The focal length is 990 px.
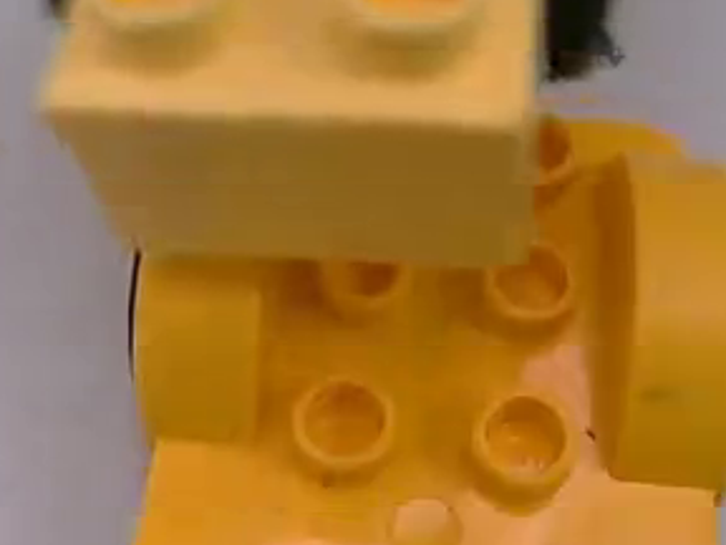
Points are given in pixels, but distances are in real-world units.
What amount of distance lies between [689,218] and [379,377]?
0.098 ft

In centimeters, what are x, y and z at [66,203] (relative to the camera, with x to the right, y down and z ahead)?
(-4.0, -0.9, 13.4)

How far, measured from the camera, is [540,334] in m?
0.087

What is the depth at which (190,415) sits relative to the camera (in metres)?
0.085

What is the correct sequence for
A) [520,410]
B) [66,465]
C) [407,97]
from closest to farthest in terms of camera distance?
[407,97], [520,410], [66,465]

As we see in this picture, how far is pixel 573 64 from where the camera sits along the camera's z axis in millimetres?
75

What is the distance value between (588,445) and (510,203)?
26 mm

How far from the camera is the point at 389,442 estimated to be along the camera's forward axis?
81 millimetres

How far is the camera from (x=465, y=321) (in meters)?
0.088

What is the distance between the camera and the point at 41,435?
0.384 feet

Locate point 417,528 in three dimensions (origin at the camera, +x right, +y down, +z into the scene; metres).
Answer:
(0.004, 0.021, 0.081)

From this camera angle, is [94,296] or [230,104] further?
[94,296]

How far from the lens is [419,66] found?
2.51 inches

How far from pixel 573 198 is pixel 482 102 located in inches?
1.26

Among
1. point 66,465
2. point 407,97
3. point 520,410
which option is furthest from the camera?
point 66,465

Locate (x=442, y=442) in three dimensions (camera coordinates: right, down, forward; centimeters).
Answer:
(0.7, 1.4, 8.4)

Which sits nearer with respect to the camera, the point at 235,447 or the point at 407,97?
the point at 407,97

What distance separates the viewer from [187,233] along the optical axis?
0.250ft

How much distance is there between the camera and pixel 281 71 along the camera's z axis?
0.065 metres

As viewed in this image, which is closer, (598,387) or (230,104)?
(230,104)

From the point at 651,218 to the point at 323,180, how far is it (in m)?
0.030

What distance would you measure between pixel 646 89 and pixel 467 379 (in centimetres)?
7.5
